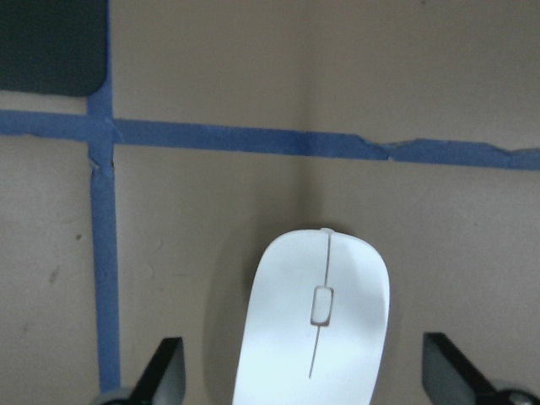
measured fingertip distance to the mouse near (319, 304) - 2 cm
